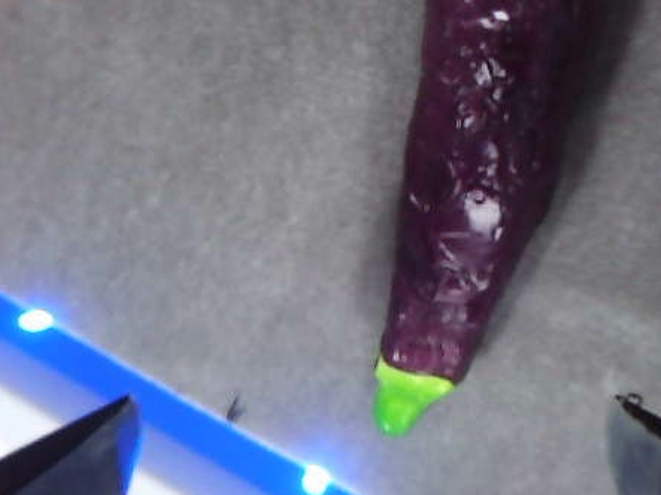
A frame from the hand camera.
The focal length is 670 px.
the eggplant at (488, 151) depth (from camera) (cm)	14
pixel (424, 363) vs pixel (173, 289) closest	pixel (424, 363)
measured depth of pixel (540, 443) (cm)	19
